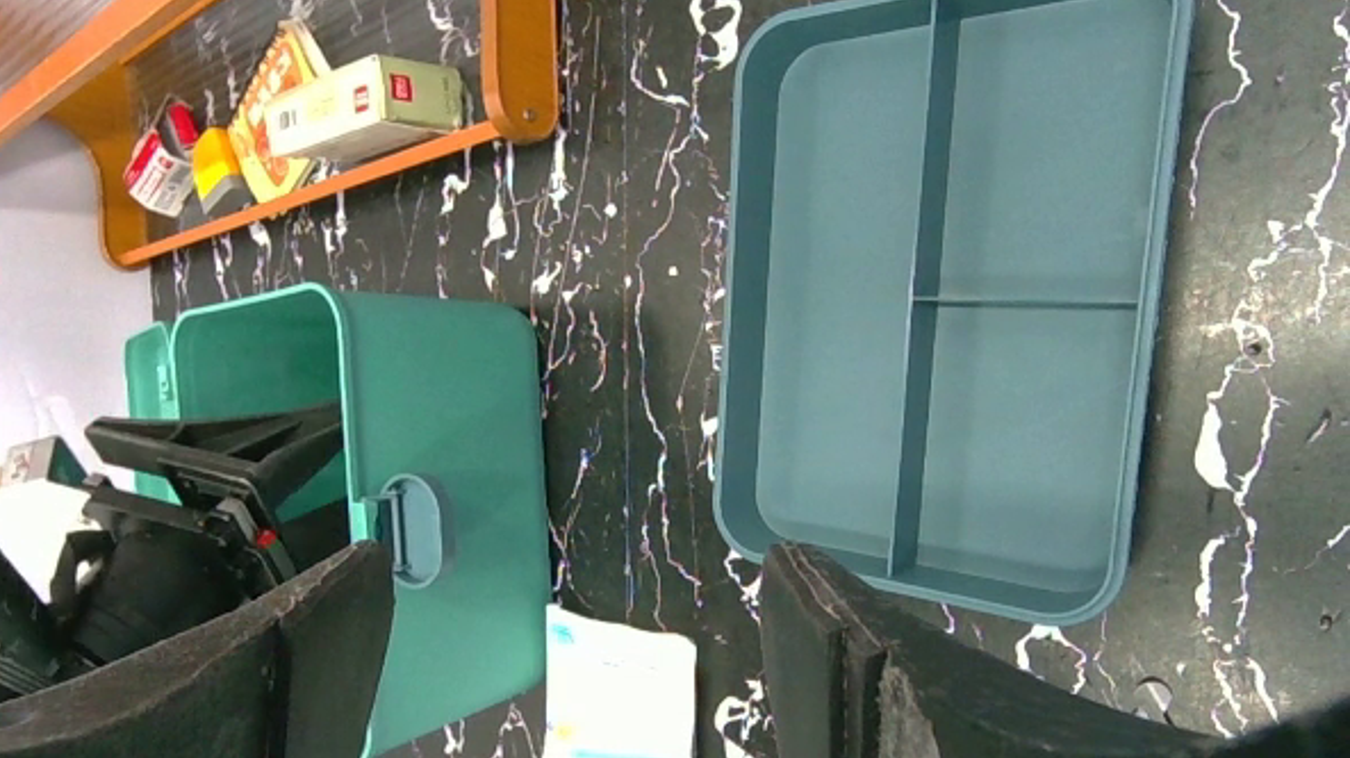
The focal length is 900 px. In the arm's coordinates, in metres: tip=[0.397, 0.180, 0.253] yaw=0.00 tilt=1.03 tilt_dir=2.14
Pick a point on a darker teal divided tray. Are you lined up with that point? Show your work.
Darker teal divided tray: pixel (952, 146)
Going straight down, the gripper lands at: (1010, 470)
Gap right in the picture: about -0.023 m
Gap up in the picture: about 0.119 m
Picture right, in the arm's axes = (cos(yaw), sin(yaw)) = (cos(0.00), sin(0.00)) = (1.000, 0.000)
Picture up, in the arm's axes = (-sin(yaw), cos(yaw)) = (0.000, 1.000)
Move = gap right * picture right + gap up * picture up = -0.023 * (1.000, 0.000) + 0.119 * (0.000, 1.000) = (-0.023, 0.119) m
Target = tip + move = (0.397, 0.180) + (-0.023, 0.119) = (0.374, 0.299) m
Distance to move = sqrt((-0.023)^2 + 0.119^2) = 0.121 m
Lined up (within 0.02 m)? 0.121 >= 0.02, so no
